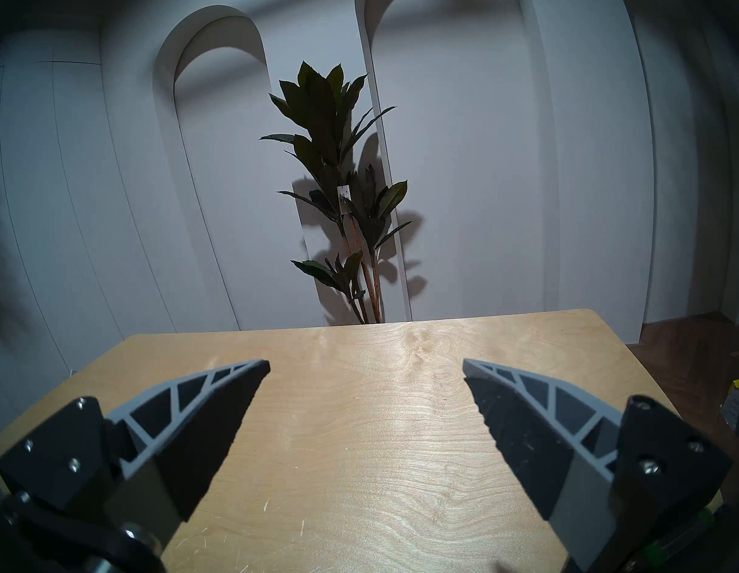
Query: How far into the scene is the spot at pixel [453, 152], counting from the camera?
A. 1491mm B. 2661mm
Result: A
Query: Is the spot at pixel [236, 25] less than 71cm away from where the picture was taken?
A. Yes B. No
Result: B
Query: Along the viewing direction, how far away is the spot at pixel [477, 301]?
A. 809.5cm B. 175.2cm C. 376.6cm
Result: B
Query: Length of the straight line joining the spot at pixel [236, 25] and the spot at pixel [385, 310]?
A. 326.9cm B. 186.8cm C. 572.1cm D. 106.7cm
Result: B
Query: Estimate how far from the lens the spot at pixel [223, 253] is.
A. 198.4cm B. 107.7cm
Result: A
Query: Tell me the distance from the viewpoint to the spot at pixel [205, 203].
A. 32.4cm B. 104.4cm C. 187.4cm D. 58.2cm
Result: C
